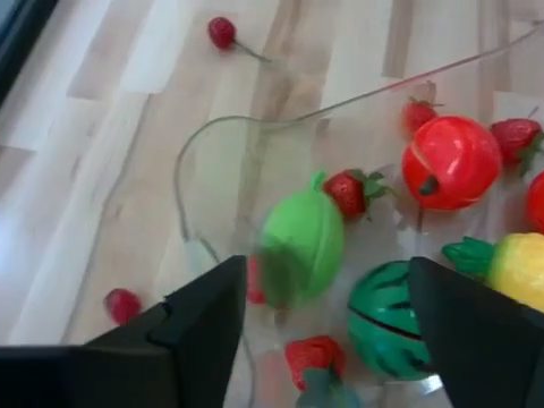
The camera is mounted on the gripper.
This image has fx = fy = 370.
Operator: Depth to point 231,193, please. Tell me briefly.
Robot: Along the camera's viewing axis, point 231,193 is 27.7 cm out.
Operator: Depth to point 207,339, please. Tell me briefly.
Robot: Along the camera's viewing axis, point 207,339 is 7.3 cm out.
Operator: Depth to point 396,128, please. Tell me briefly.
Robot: Along the camera's viewing axis, point 396,128 is 27.8 cm out.
